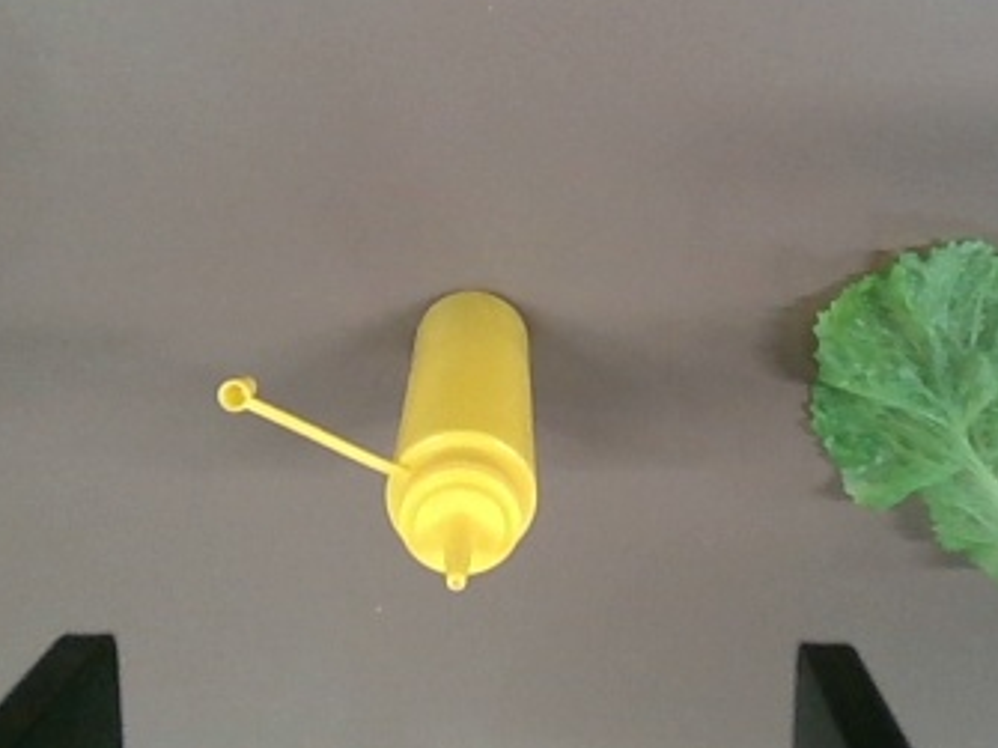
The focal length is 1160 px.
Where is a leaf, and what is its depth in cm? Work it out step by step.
Pixel: (942, 350)
Endpoints: (925, 252), (963, 553)
Size in the image = √((963 - 925)² + (553 - 252)²) = 303 px
True size ≈ 13.5 cm
Depth = focal length × true size / size in the image = 1160 × 13.5 / 303 = 51.7 cm
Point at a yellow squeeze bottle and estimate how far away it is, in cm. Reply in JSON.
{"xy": [460, 496], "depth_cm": 34.6}
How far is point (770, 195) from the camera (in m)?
0.48
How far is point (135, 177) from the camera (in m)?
0.47
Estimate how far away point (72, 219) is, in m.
0.47
